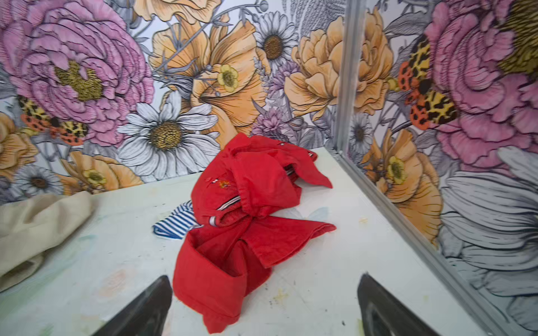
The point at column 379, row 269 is 0.0 cm above the table.
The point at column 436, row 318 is 0.0 cm above the table.
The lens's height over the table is 33.4 cm.
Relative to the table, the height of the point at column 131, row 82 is 27.4 cm.
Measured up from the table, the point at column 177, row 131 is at 13.2 cm.
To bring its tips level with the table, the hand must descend 23.9 cm.
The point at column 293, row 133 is 5.4 cm above the table.
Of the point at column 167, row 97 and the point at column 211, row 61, the point at column 211, row 61 is higher.
